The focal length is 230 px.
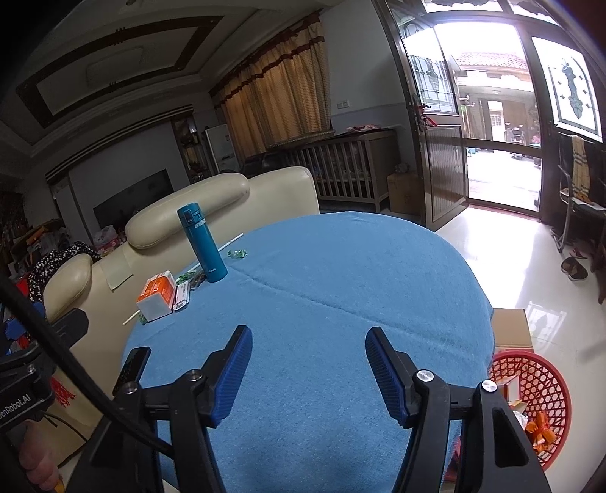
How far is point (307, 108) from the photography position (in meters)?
2.668

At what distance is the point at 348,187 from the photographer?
7.425ft

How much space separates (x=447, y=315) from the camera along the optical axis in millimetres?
330

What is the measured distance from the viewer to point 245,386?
315mm

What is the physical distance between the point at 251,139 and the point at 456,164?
11.445 feet

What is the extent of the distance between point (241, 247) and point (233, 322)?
0.384m

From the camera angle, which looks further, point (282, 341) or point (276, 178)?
point (276, 178)

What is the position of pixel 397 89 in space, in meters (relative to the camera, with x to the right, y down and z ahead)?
(0.957, -1.873, 1.785)

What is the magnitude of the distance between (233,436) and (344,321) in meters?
0.257

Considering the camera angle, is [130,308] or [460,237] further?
[460,237]

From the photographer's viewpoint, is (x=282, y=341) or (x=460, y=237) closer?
(x=282, y=341)

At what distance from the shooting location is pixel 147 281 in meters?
0.579

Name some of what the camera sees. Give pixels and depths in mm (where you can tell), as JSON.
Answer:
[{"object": "black phone", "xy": [130, 364], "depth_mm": 381}, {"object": "cardboard box", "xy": [511, 325]}, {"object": "teal flask", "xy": [202, 242], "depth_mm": 570}, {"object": "red basket", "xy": [545, 375]}]

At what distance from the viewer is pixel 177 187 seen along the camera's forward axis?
3994 mm

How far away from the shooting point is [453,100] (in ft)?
4.569

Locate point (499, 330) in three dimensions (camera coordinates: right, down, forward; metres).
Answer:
(0.482, 0.158, 0.418)

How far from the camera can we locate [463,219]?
1.817 meters

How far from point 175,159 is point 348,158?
3.689 m
